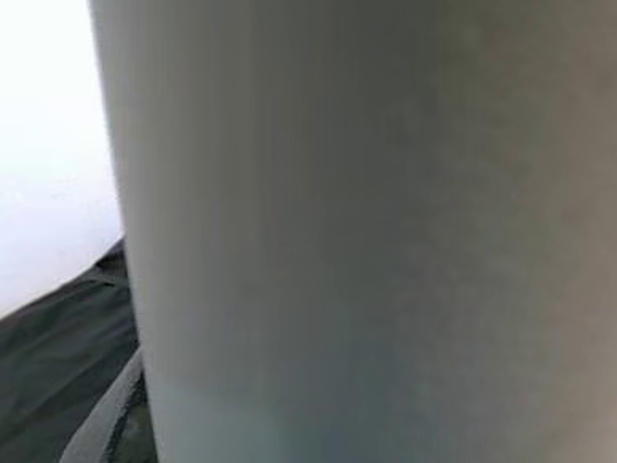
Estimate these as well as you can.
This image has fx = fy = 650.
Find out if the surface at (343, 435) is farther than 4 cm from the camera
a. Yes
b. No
a
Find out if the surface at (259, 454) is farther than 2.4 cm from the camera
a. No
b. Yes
b
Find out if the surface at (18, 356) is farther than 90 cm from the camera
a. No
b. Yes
a
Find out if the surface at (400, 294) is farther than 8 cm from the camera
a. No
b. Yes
a
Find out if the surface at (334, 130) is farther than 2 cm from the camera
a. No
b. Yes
b
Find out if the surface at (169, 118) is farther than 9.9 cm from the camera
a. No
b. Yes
a
